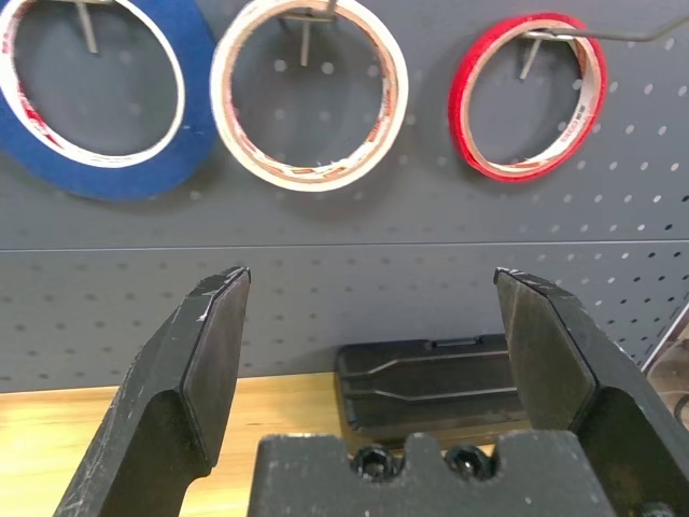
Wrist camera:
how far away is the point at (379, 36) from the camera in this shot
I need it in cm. 19.0 centimetres.
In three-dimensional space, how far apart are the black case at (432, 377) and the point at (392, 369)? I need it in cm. 2.8 centimetres.
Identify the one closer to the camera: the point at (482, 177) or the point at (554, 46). The point at (554, 46).
